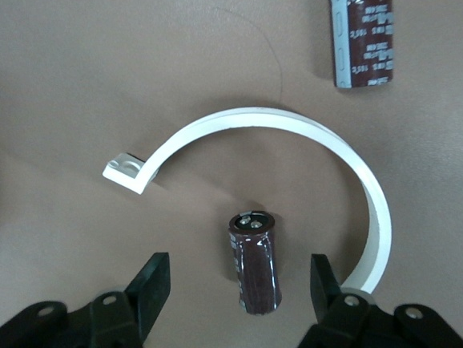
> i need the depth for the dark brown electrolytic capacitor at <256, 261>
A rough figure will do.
Approximately 0.19 metres
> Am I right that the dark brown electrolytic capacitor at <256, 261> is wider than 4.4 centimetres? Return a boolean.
False
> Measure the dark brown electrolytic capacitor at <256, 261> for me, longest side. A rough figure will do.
Approximately 0.07 metres
